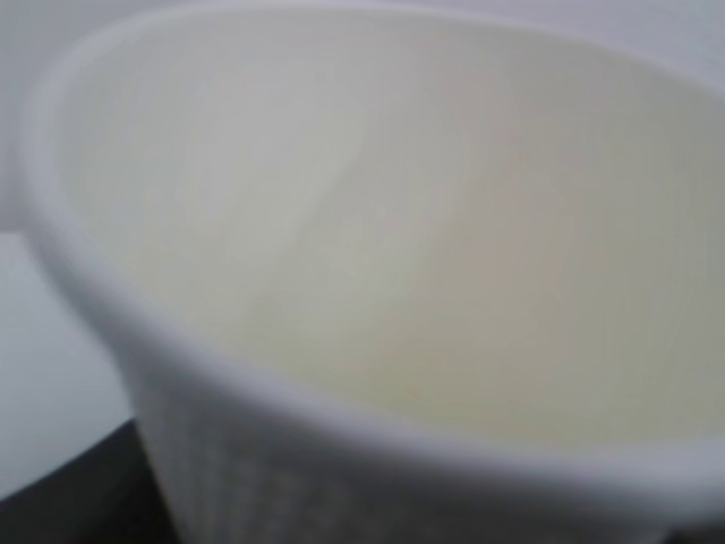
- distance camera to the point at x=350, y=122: 101 millimeters
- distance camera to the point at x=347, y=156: 105 millimeters
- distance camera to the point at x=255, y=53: 83 millimeters
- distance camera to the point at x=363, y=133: 103 millimeters
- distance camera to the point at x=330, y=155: 103 millimeters
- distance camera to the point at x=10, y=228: 227 millimeters
